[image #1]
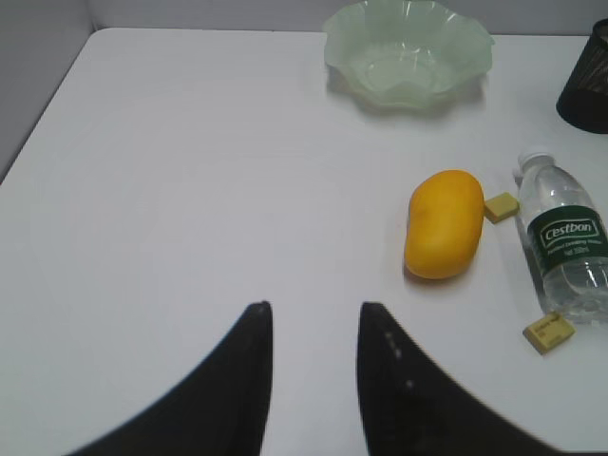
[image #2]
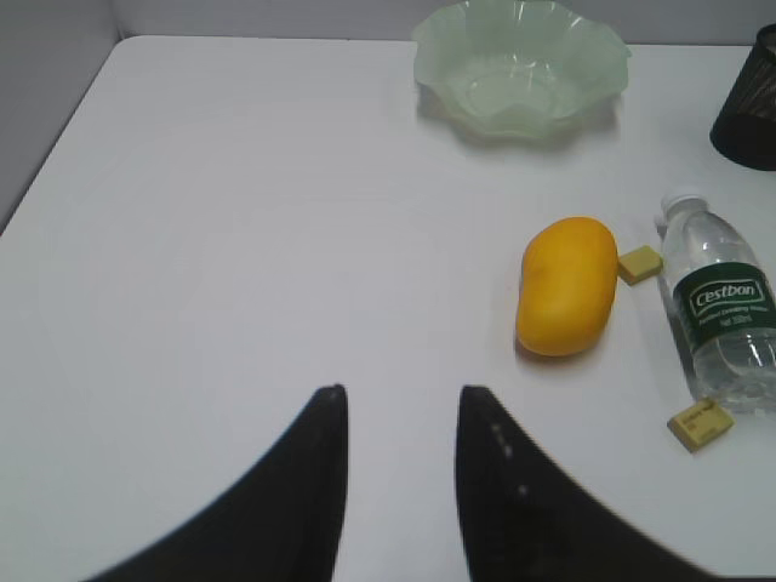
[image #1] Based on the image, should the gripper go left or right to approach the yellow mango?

Right

